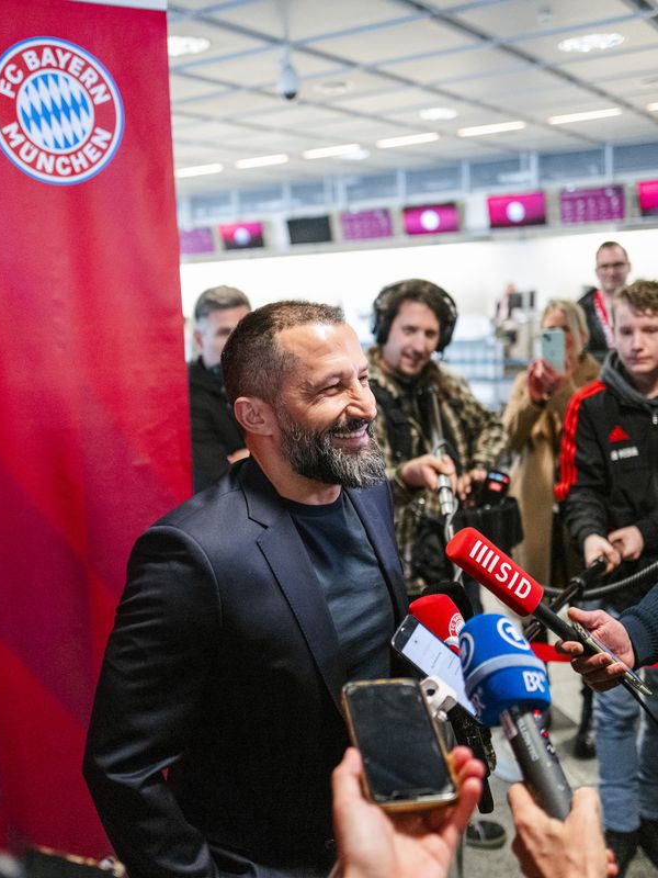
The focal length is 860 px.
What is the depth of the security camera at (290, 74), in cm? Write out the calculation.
Edges: (288, 53), (288, 101)
Real span ≈ 32.7 cm
Span in pixels = 101 − 53 = 48 px
Depth = focal length × real span / span in pixels = 860 × 32.7 / 48 = 585.9 cm
